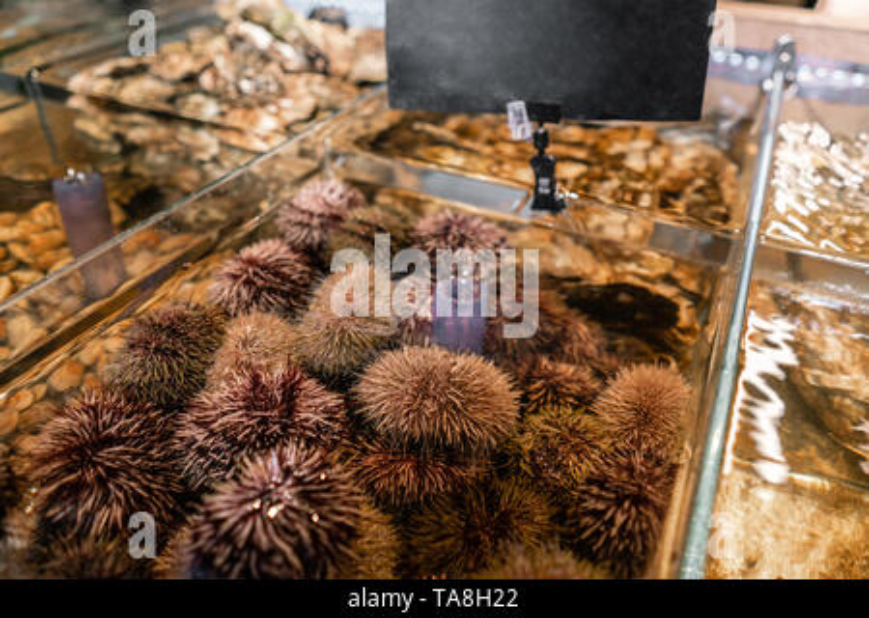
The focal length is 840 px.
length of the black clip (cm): 8.1
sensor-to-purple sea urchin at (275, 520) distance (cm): 37.3
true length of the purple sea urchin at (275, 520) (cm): 8.4
